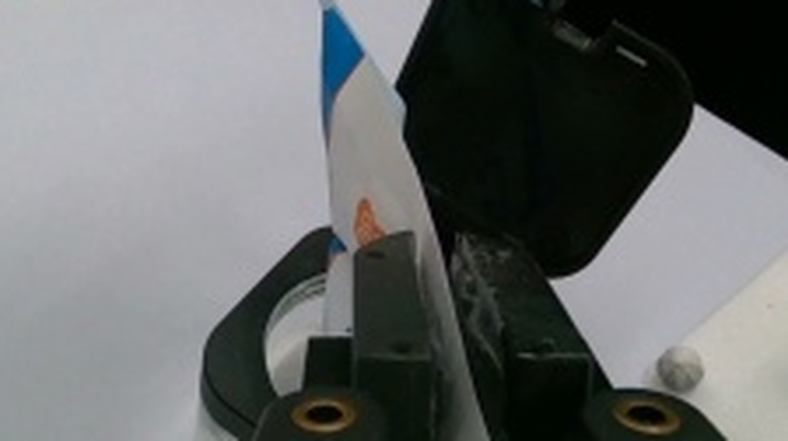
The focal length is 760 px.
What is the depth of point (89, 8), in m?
0.388
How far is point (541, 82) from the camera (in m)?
0.198
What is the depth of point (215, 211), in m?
0.329
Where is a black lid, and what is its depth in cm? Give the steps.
Position in the image: (548, 110)
Edges: (407, 60), (643, 190)
Span in the image = sqrt((643 - 407)^2 + (190 - 60)^2) = 269 px
True span: about 7.3 cm
Distance from the camera = focal length * true span / span in the image = 760 * 7.3 / 269 = 20.6 cm
